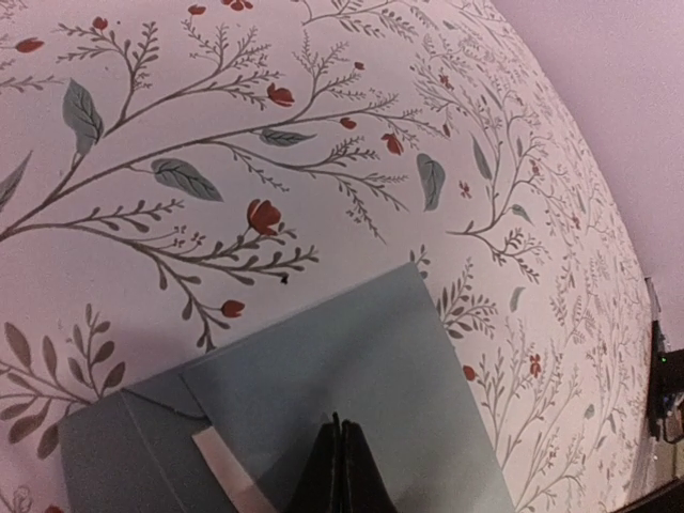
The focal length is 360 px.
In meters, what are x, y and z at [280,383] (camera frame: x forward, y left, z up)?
(0.095, 0.016, -0.036)

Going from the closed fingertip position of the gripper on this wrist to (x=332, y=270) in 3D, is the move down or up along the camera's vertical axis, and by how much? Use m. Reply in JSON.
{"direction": "up", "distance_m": 0.046}

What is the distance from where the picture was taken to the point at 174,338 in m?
0.084

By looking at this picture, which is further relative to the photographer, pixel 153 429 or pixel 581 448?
pixel 581 448

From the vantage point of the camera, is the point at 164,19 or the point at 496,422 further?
the point at 496,422

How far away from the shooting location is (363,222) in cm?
13.2

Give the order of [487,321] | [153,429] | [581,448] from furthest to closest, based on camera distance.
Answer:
[581,448] > [487,321] > [153,429]

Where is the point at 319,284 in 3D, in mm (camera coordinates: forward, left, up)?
(113, 6, -10)

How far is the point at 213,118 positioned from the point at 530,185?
0.223 metres

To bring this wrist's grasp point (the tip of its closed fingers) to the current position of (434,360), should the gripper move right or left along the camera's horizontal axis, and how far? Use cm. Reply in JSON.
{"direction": "right", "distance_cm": 3.5}

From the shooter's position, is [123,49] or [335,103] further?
[335,103]

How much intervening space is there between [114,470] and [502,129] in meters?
0.290

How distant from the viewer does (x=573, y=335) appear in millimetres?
212

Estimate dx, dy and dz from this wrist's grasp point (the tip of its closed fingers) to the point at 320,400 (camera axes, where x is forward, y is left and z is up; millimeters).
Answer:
(6, 6, 9)

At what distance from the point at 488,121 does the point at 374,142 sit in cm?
13.1

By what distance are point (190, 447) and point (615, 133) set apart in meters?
0.656

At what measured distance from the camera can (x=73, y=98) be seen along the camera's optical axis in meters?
0.084

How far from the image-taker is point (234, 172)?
0.357ft

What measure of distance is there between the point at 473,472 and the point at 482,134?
0.197 meters

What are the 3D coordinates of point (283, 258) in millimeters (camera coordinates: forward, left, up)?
(110, 17, -2)

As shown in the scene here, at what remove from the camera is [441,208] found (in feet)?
0.534

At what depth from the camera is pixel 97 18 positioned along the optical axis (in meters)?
0.094

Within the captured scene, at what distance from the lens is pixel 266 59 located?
0.435 feet

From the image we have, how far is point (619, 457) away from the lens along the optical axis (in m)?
0.223

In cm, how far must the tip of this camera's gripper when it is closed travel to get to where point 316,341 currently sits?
2.9

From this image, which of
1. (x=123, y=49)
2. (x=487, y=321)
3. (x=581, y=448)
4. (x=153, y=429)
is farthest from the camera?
(x=581, y=448)

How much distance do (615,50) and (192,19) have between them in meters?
0.600
